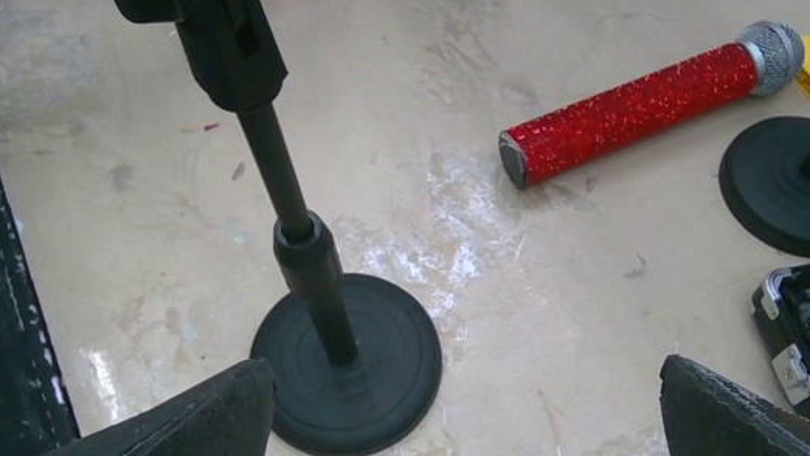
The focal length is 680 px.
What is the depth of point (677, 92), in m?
0.452
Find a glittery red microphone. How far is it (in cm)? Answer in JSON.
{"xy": [565, 138], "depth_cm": 43.3}
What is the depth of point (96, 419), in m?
0.374
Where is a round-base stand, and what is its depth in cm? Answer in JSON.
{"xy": [807, 216], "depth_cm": 43.4}
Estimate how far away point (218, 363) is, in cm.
39.2
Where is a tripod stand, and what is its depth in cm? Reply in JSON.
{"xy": [345, 340], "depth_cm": 34.8}
